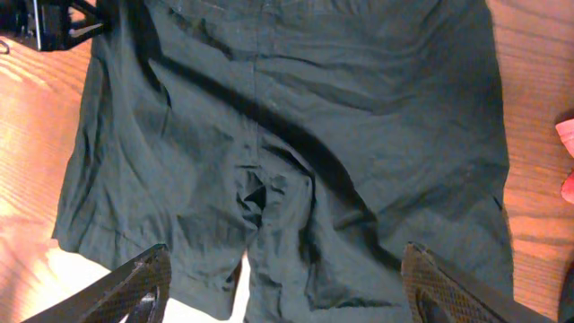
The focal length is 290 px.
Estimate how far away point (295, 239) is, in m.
0.334
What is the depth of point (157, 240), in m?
0.369
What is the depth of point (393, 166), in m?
0.319
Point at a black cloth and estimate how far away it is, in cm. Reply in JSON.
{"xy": [290, 139], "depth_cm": 34.5}
